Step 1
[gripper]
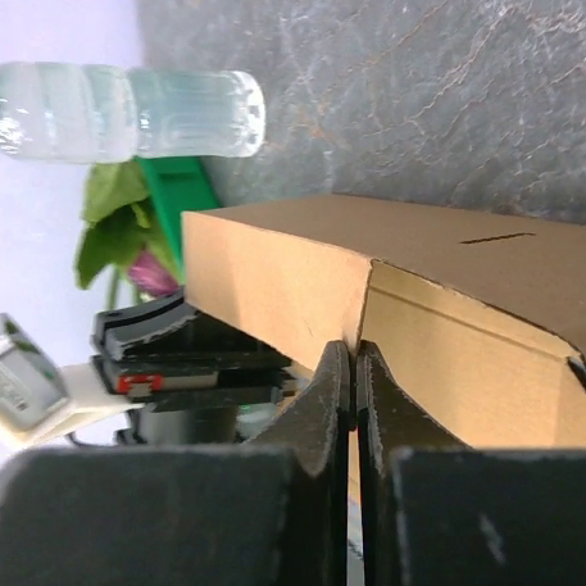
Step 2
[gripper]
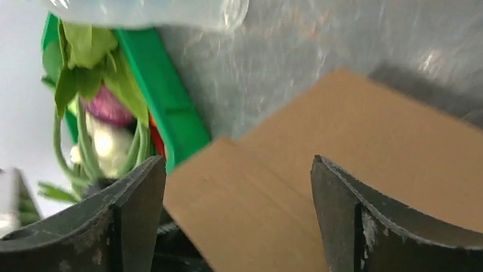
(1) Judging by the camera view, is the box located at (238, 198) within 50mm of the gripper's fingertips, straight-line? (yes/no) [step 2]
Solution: Yes
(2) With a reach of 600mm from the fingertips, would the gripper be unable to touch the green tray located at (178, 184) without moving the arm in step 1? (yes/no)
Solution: No
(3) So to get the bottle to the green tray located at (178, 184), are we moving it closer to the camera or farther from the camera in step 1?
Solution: Farther
